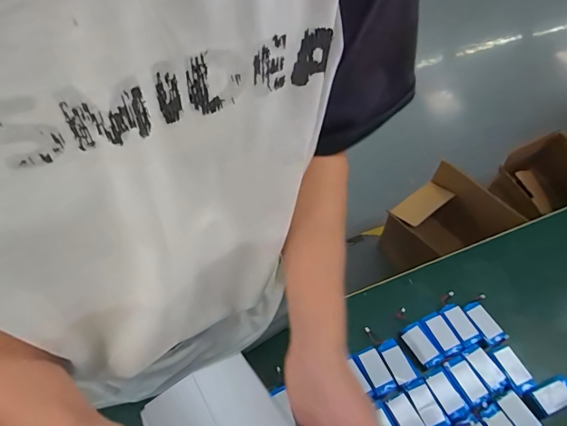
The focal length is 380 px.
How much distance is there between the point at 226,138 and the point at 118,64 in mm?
86

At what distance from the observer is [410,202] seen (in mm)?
1352

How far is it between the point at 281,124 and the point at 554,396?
0.577 metres

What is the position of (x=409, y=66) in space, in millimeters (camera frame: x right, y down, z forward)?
(127, -148, 380)

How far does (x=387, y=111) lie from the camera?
0.384 meters

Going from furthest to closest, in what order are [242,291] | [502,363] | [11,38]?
[502,363] > [242,291] > [11,38]

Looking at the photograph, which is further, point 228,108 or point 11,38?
point 228,108

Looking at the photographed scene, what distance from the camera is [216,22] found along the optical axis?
18.9cm

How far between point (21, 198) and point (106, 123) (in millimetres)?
61

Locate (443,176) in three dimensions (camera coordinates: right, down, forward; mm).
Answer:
(534, -120, 1259)

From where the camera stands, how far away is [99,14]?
0.157m

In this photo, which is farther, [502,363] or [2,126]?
[502,363]

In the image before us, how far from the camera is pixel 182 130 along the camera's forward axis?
0.718 ft

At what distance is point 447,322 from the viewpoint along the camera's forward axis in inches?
23.78

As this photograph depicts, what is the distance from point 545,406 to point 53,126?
2.194 feet

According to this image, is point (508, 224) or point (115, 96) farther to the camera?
point (508, 224)

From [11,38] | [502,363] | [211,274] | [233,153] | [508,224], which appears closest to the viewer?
[11,38]

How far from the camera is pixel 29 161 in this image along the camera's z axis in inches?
7.23

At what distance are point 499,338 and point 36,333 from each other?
2.003 ft

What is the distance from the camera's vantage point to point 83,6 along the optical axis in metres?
0.154

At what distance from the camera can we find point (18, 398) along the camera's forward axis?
26.7cm

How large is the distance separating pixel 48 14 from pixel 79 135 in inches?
2.18

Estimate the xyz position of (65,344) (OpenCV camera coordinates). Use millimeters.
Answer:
(-173, 104, 299)
